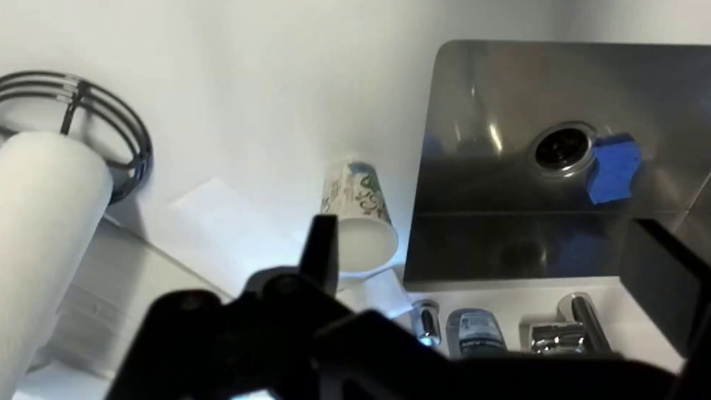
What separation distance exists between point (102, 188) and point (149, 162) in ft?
0.24

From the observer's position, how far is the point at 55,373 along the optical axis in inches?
21.29

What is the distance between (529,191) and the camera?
0.92 meters

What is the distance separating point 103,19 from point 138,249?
0.982ft

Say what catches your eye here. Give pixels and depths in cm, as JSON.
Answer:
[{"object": "sink", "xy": [484, 98], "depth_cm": 78.0}, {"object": "blue sponge", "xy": [614, 169], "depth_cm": 87.1}, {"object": "patterned paper cup", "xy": [355, 195], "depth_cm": 55.4}]

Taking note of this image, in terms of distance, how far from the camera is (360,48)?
51.8 centimetres

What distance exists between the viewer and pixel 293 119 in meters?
0.57

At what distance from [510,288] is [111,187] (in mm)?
574

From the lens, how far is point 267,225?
0.68 m

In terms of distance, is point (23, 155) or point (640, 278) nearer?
point (640, 278)

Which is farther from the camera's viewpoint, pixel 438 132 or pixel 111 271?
pixel 438 132

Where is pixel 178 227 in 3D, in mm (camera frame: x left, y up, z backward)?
(221, -33, -677)

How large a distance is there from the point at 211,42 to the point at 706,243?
91.0cm

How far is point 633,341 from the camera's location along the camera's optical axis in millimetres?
936

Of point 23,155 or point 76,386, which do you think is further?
point 76,386

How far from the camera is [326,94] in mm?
552

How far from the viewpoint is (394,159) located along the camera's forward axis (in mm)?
619

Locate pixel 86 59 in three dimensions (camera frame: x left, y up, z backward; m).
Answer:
(0.254, 0.133, -0.511)
